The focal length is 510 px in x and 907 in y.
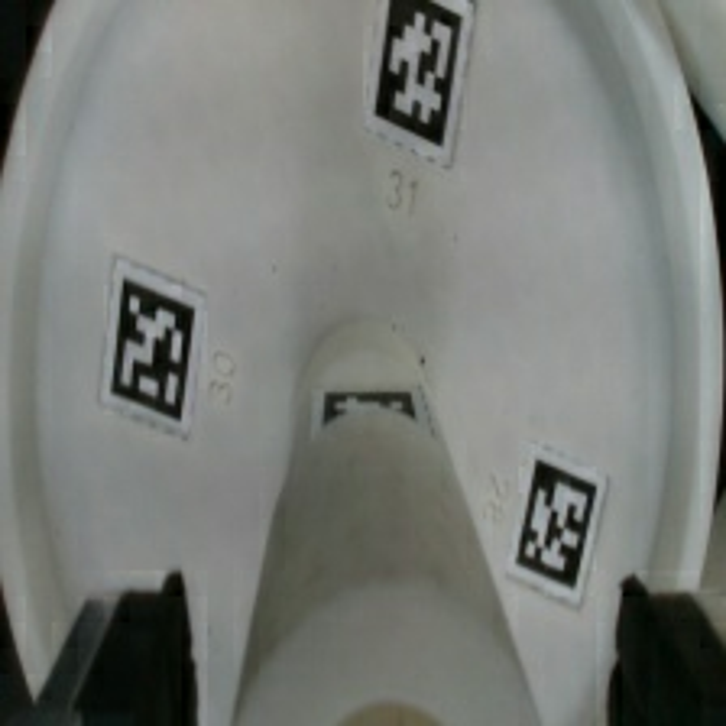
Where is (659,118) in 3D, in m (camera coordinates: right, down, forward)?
(0.077, -0.036, 0.137)

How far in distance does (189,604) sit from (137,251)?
0.061 meters

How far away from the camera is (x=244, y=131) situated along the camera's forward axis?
13.9cm

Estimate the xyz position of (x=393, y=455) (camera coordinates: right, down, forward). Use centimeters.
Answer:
(0.4, 0.9, 8.7)

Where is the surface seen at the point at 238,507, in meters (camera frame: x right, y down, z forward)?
(-0.039, 0.025, 0.153)

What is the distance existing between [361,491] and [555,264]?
0.093 m

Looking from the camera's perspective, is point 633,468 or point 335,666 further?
point 633,468

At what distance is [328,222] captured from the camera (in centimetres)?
14.4

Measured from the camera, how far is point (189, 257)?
0.468ft

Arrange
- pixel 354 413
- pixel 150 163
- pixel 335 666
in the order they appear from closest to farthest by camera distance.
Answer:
pixel 335 666
pixel 354 413
pixel 150 163

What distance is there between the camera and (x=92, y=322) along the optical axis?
5.64 inches

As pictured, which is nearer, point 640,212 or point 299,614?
point 299,614

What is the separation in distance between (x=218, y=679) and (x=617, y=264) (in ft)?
0.456

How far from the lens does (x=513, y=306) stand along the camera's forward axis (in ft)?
0.491

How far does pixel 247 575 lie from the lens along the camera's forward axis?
15.6 centimetres

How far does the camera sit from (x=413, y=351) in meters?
0.150

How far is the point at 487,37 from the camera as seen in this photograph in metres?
0.140

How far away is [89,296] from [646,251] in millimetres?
158

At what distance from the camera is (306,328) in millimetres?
147

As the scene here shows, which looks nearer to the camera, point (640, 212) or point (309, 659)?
point (309, 659)

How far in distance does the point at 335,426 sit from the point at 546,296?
78 millimetres

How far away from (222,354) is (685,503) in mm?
137

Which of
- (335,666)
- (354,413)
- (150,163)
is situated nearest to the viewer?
(335,666)
